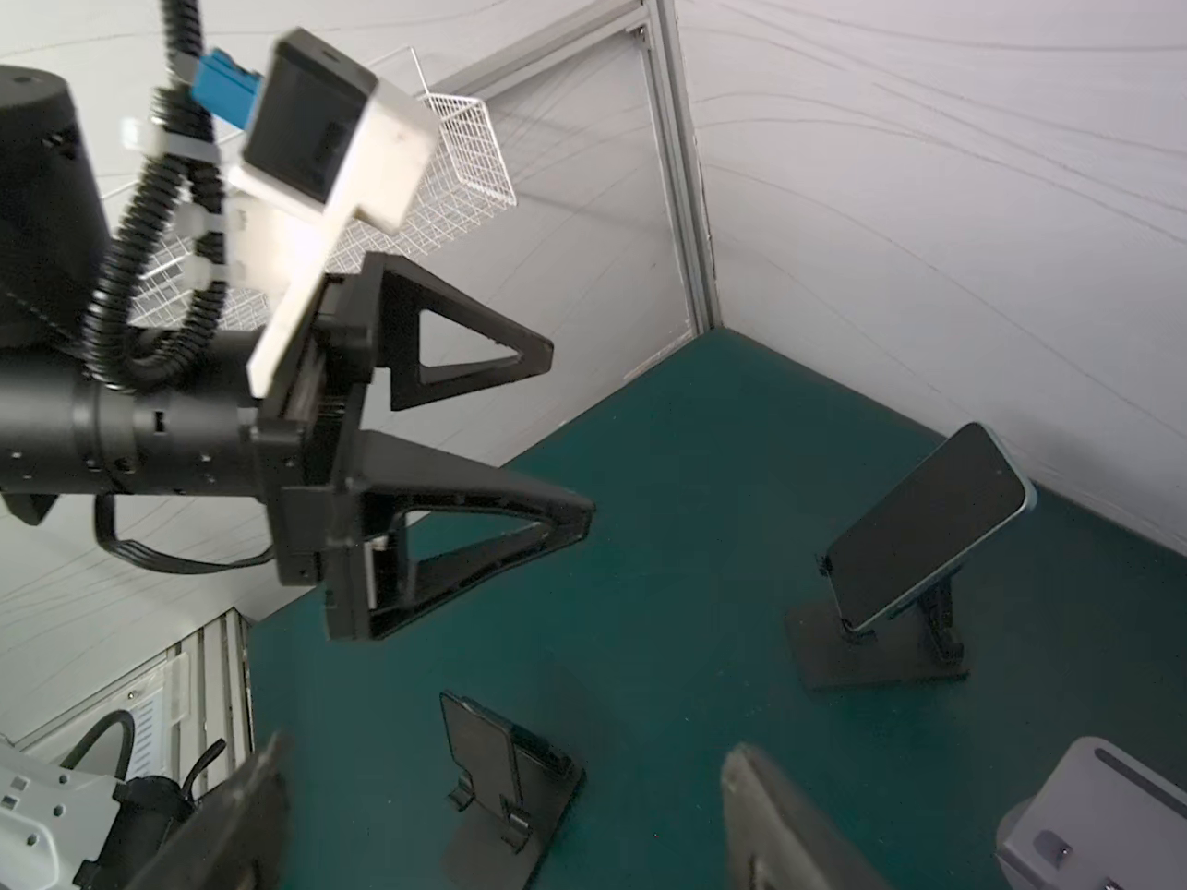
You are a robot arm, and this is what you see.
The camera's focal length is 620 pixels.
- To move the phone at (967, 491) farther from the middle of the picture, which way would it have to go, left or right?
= right
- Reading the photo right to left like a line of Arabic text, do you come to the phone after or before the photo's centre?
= before
